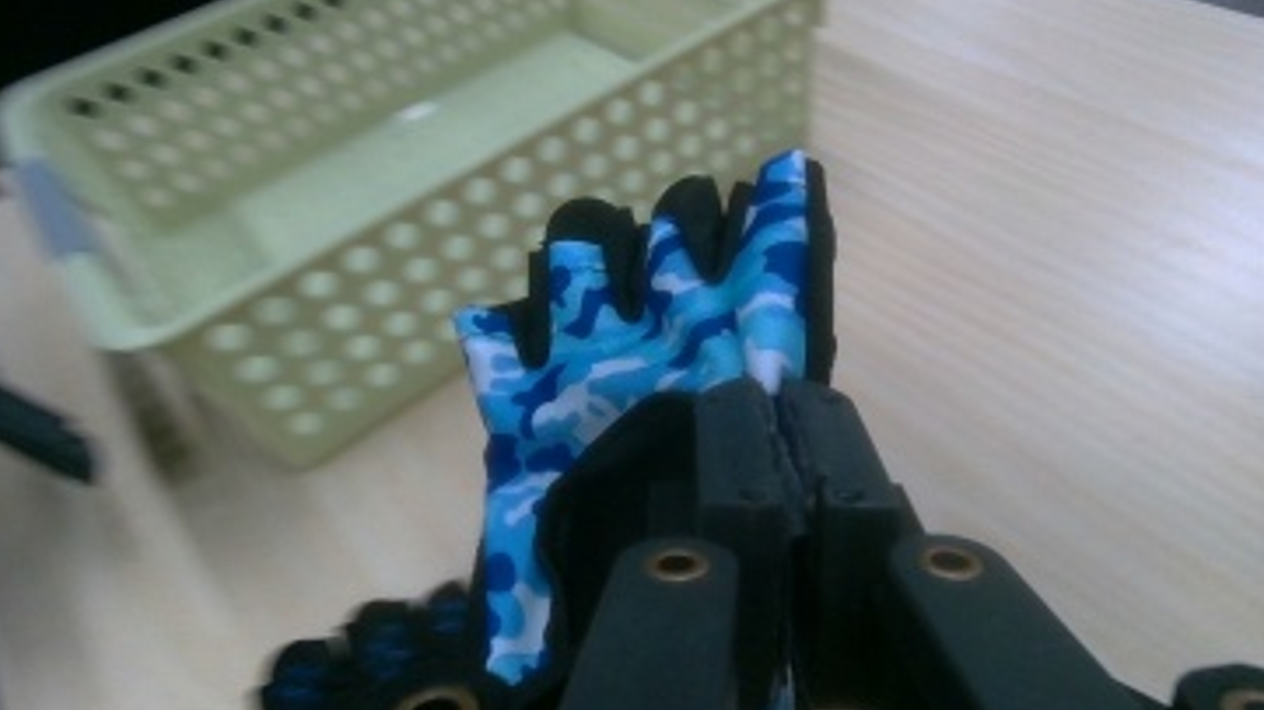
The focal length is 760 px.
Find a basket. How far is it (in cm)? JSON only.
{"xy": [295, 166], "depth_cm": 40.4}
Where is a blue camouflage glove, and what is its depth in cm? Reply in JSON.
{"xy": [688, 330], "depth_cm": 14.0}
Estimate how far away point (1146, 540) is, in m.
0.23
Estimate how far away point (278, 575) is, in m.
0.26
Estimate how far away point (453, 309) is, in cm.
28.0
